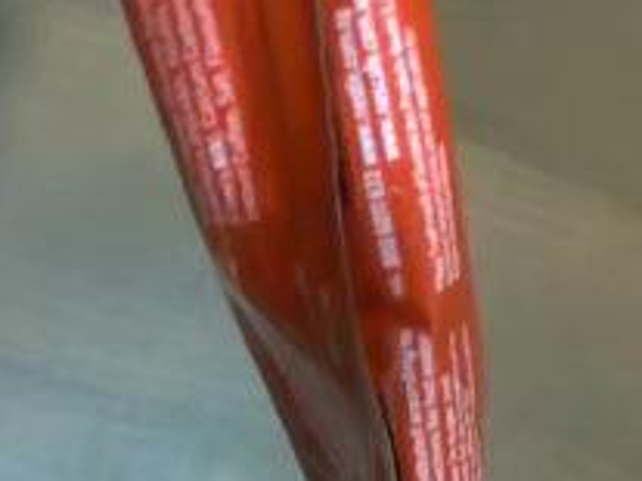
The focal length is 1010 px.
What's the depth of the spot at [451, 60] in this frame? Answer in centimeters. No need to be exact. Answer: Approximately 42 cm
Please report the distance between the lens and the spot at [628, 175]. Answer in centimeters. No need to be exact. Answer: Approximately 45 cm
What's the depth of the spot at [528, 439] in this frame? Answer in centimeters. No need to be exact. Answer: Approximately 40 cm
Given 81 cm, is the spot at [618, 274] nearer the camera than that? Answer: Yes
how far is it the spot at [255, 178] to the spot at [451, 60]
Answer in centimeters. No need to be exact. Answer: Approximately 34 cm
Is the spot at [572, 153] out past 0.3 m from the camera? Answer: Yes
